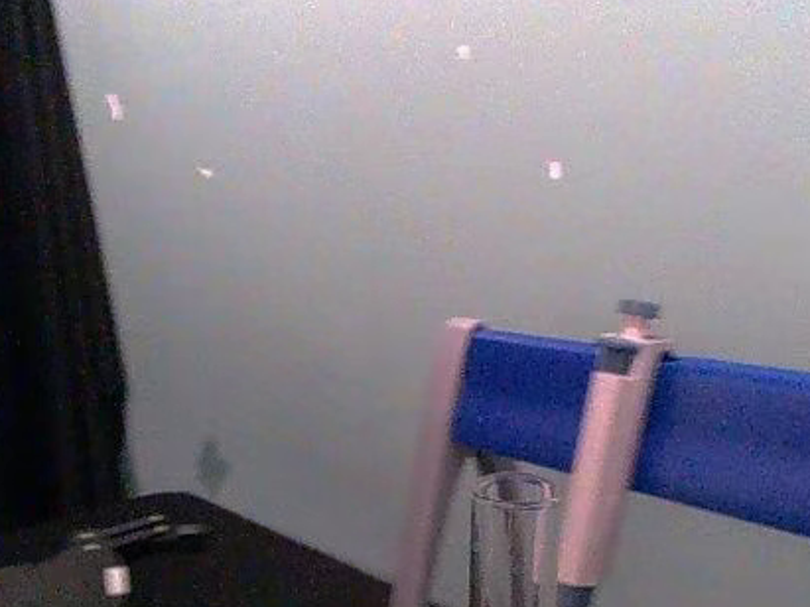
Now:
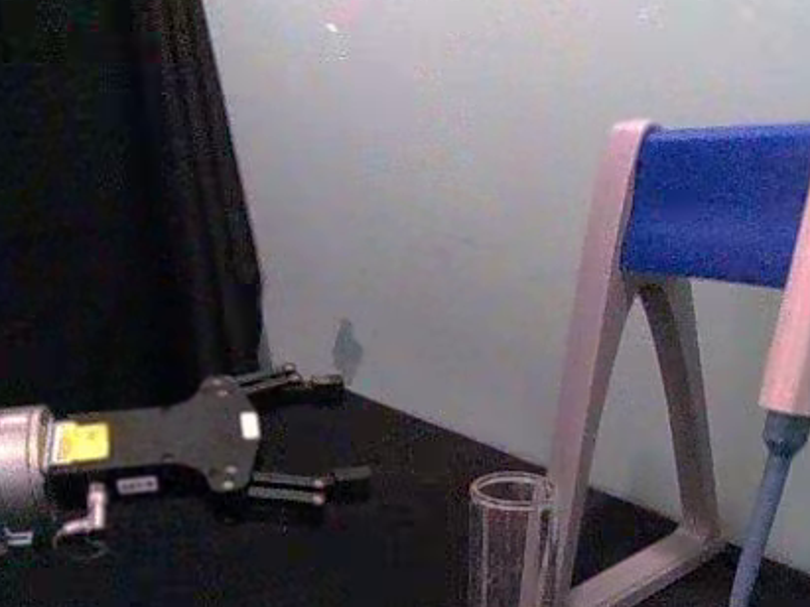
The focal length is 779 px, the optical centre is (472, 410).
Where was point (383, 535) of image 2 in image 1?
out of view
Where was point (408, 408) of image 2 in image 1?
[271, 526]
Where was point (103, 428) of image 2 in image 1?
out of view
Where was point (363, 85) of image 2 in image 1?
[234, 229]
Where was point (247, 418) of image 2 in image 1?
[114, 573]
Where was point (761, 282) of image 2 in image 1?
[556, 467]
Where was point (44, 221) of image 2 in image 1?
out of view
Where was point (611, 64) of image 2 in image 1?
[453, 246]
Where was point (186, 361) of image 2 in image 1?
[44, 472]
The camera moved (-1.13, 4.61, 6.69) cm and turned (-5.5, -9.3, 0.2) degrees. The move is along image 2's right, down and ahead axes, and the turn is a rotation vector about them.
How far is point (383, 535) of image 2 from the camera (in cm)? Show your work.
Match in image 1: out of view, so can't triangulate
Estimated depth ≈ 55.8 cm
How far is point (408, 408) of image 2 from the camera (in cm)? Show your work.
Match in image 1: (271, 526)
Lens distortion: small
Corrected for the turn = (271, 526) rotated by (5.5, 9.3, -0.2) degrees = (403, 449)
Shift in y = 449 - 408 = 41 px
Pixels from centre = 449 - 410 = 39 px
Depth = (focal length · move down - pixels from centre · move ahead) / shift = (779 · 4.61 - 39 · 6.69) / 41 = (3591.19 - 260.91) / 41 = 3330.28 / 41 = 81.2 cm
